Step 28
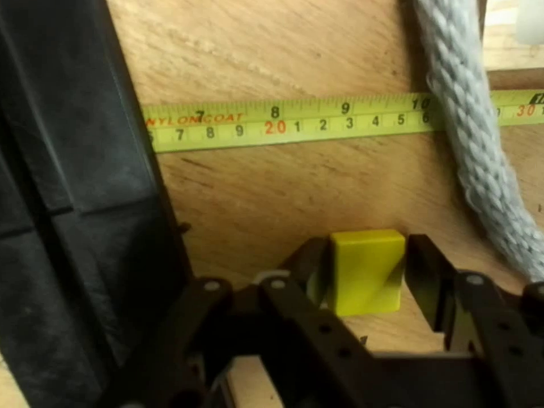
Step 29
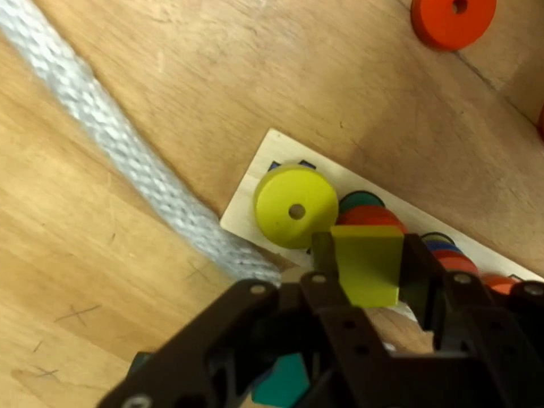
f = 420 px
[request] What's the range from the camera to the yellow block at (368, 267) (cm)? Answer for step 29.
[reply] ~16.2 cm.
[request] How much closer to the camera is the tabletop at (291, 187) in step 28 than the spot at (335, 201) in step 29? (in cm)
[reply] 2.7 cm.
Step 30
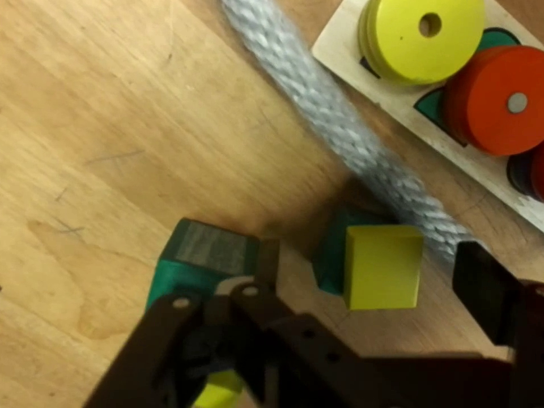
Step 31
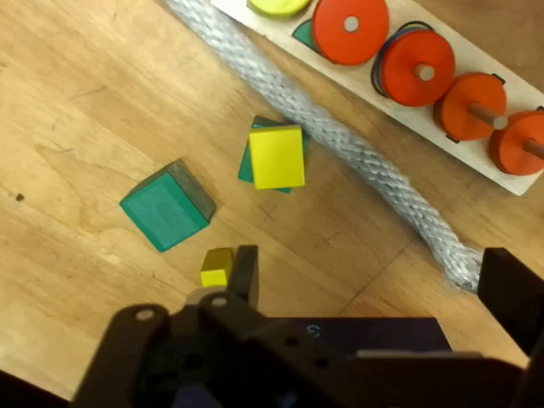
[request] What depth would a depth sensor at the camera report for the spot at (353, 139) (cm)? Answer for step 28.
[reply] ~14.9 cm.
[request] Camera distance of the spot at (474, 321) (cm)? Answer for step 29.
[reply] ~9.6 cm.
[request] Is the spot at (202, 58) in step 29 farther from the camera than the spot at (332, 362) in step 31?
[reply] Yes.
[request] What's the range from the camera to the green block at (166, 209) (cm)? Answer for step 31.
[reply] ~21.8 cm.
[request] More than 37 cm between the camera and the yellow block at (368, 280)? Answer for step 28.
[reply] No.
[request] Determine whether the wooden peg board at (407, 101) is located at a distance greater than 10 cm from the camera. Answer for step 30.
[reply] Yes.
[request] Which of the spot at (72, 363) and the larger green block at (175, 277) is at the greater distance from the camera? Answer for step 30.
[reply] The spot at (72, 363).
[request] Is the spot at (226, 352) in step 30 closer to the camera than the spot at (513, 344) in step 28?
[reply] No.
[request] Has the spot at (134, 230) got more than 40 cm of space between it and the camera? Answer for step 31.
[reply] No.
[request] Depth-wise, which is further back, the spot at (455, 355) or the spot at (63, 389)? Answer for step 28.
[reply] The spot at (63, 389).
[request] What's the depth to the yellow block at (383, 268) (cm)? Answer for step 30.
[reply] ~15.2 cm.
